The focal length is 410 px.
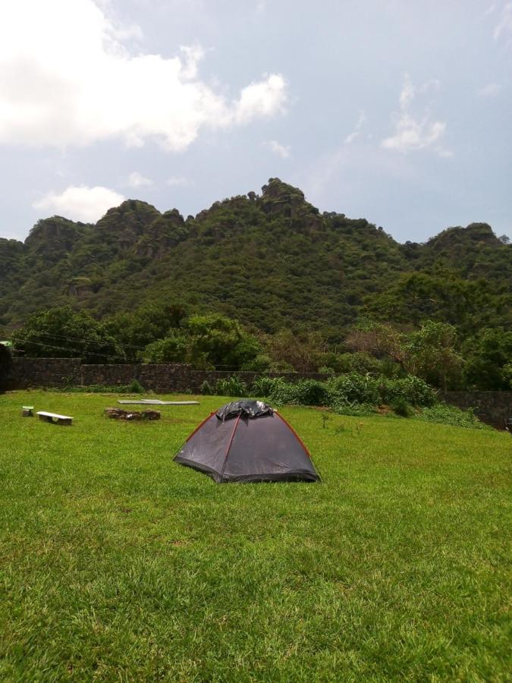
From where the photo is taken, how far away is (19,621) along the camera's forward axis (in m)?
2.59

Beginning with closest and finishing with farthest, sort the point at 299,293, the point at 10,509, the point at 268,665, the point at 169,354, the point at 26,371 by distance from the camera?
the point at 268,665 → the point at 10,509 → the point at 26,371 → the point at 169,354 → the point at 299,293

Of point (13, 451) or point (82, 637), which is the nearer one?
point (82, 637)

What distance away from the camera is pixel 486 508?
17.3 feet

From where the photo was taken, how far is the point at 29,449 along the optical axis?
7473 mm

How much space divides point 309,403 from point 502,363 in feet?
52.7

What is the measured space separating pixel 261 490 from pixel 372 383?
15123mm

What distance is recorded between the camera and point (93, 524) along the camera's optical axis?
416 centimetres

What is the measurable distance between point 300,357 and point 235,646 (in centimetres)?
2837

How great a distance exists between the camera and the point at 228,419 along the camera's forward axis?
6.82m

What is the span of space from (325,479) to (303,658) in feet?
13.5

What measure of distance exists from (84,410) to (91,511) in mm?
10135

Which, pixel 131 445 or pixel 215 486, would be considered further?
pixel 131 445

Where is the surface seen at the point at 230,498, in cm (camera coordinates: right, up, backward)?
(-32, -202, -526)

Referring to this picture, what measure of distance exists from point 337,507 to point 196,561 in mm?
2170

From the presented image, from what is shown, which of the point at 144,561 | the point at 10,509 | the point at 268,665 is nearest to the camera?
the point at 268,665

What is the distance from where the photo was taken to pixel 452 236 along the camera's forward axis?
68.5 metres

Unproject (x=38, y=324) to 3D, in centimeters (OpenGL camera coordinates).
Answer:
(-1883, 148, -3522)

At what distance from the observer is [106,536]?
388cm

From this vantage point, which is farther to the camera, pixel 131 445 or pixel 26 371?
pixel 26 371

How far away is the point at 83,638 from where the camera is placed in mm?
2506

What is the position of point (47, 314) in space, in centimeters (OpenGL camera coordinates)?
(-1816, 234, -3544)

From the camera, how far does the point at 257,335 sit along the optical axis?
43312 millimetres
